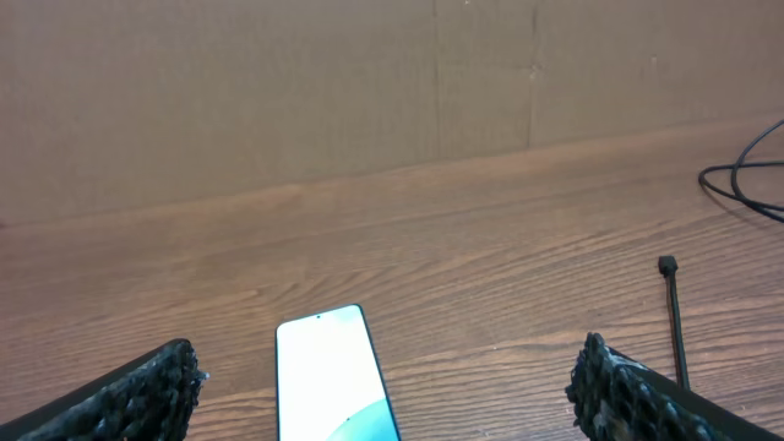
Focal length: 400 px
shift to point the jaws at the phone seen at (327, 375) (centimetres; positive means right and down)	(-4.7, 15.5)
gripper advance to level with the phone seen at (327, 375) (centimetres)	13.8
